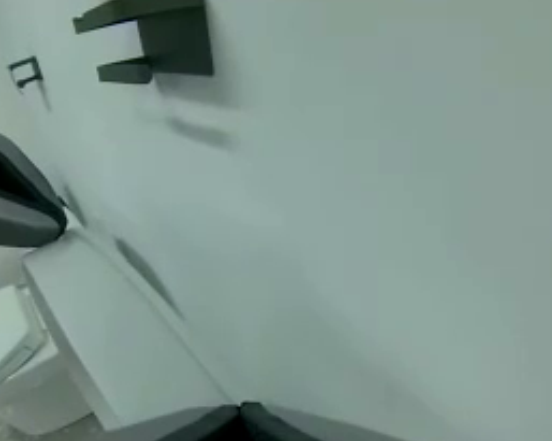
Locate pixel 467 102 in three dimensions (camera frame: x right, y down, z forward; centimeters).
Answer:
(12.1, -7.5, 18.8)

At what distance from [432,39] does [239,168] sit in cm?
26.1

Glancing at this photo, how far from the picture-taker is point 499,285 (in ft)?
0.722

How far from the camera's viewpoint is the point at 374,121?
0.243 m

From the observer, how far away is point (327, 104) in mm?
266

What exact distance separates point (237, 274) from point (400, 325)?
292mm

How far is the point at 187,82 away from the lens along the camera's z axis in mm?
390

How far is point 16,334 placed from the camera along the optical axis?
2.297ft

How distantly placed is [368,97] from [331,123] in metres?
0.042

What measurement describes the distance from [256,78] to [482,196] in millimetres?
223

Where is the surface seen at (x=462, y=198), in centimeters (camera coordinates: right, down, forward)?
(13.3, -1.7, 21.8)

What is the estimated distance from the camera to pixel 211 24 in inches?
12.28

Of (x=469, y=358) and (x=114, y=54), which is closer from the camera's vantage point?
(x=469, y=358)

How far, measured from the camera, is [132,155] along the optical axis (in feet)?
2.131

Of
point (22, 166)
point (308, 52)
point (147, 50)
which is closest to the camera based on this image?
point (22, 166)

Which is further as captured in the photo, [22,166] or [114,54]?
[114,54]

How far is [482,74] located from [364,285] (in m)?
0.221

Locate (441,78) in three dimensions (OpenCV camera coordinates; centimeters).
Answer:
(10.7, -9.2, 19.3)

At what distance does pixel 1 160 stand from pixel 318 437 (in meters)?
0.246

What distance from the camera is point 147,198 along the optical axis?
702 mm

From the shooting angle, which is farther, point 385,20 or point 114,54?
point 114,54

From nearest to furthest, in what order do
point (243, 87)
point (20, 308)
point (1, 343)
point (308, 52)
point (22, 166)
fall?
point (22, 166)
point (308, 52)
point (243, 87)
point (1, 343)
point (20, 308)

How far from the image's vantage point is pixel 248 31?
286 millimetres
